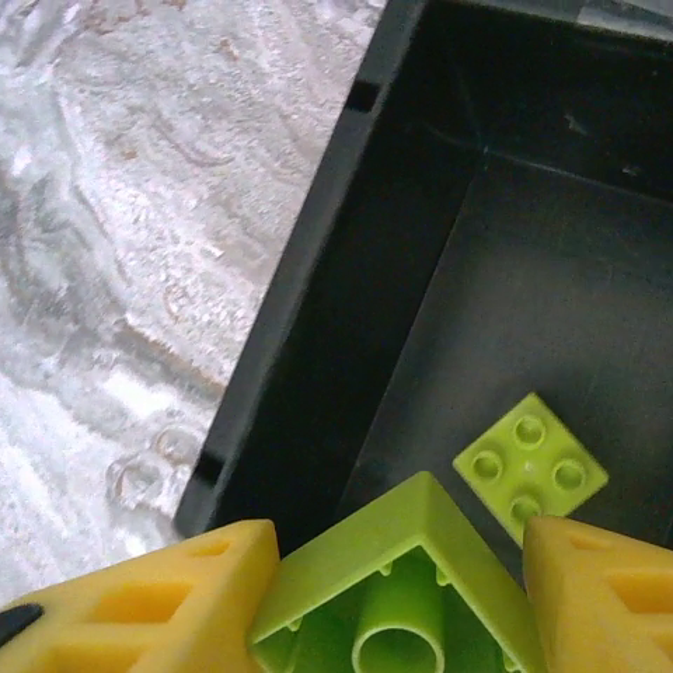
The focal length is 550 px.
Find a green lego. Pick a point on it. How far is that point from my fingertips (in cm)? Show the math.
Where the fingertips would meet: pixel (400, 544), depth ≈ 9.3 cm
Green lego: pixel (527, 468), depth ≈ 15.6 cm
Forward = object depth - fingertip depth = 15.6 - 9.3 = 6.3 cm
Right of the fingertips ≈ 3.7 cm
Down from the fingertips ≈ 0.2 cm
Distance = √(forward² + right² + down²) = √(6.3² + 3.7² + 0.2²) = 7.3 cm
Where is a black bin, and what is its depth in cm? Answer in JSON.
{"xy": [583, 216], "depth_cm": 17.6}
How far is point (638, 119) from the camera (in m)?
0.131
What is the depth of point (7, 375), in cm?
25.1
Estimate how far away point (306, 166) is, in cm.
21.3
